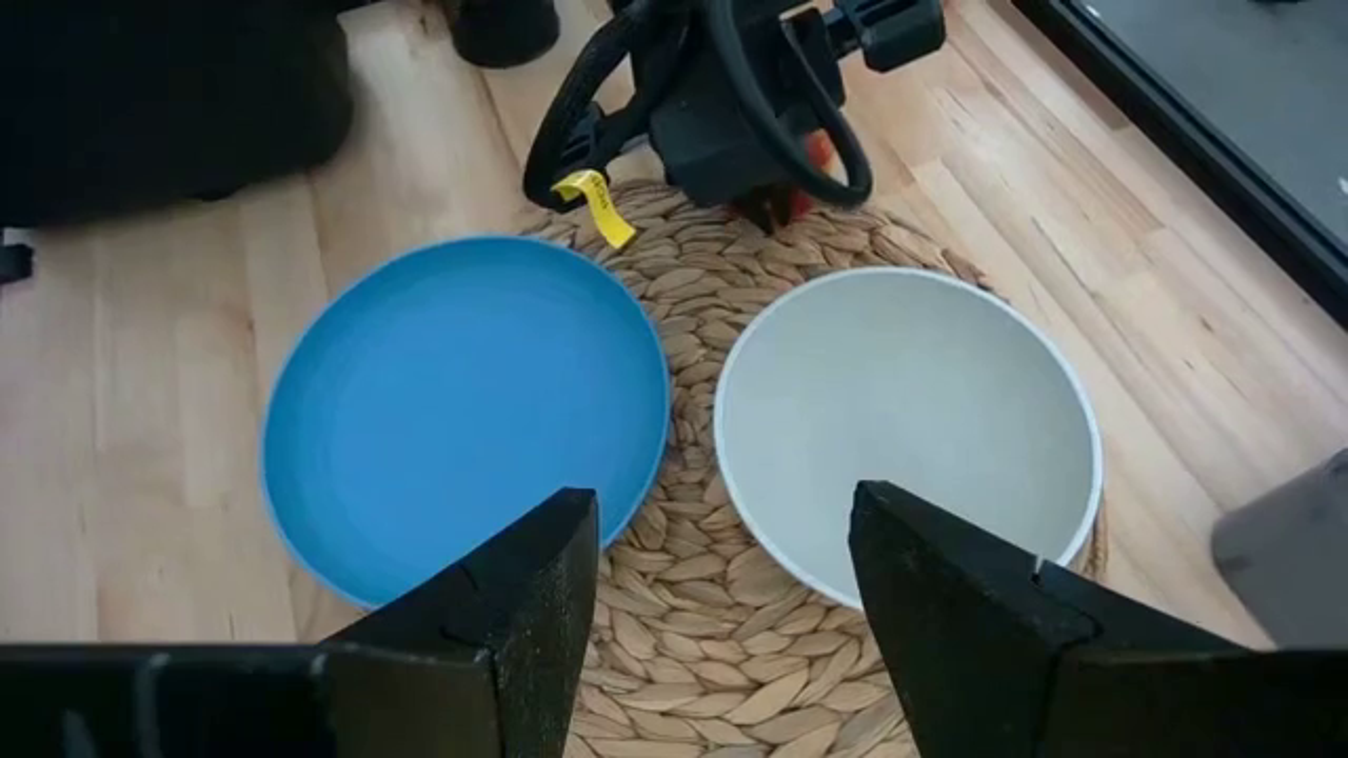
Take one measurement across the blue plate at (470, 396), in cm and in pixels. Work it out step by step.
True size: about 19.7 cm
Opposite edges: (263, 464), (663, 355)
Size in pixels = sqrt((663 - 263)^2 + (464 - 355)^2) = 415 px
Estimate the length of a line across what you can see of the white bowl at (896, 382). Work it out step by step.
True size: about 14.9 cm
Opposite edges: (722, 466), (1081, 391)
Size in pixels = sqrt((1081 - 722)^2 + (466 - 391)^2) = 367 px
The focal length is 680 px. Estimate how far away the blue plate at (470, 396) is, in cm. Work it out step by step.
Depth = focal length * true size / size in pixels = 680 * 19.7 / 415 = 32.3 cm
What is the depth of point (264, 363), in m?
0.392
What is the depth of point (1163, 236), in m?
0.405
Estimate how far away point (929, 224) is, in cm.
41.6
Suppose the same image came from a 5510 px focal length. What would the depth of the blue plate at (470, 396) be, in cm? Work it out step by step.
Depth = focal length * true size / size in pixels = 5510 * 19.7 / 415 = 261.6 cm
